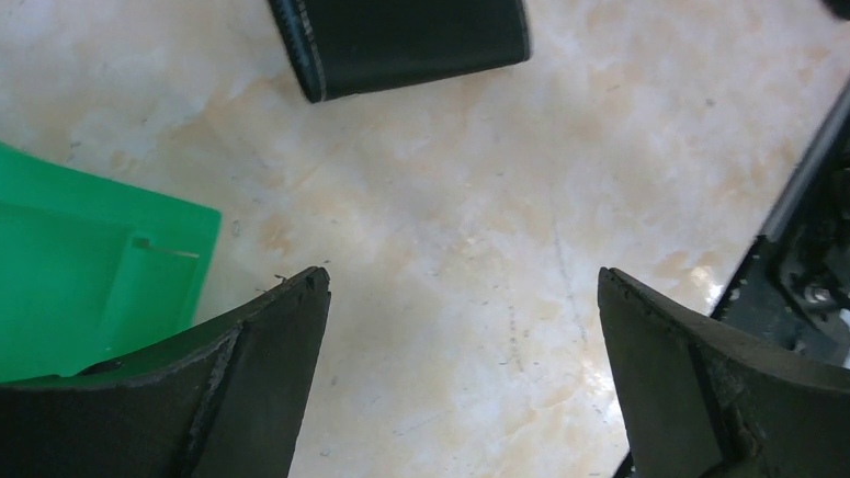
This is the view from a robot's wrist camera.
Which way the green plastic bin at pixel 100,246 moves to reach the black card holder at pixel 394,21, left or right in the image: right.
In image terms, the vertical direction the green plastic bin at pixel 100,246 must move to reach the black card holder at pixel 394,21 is up.
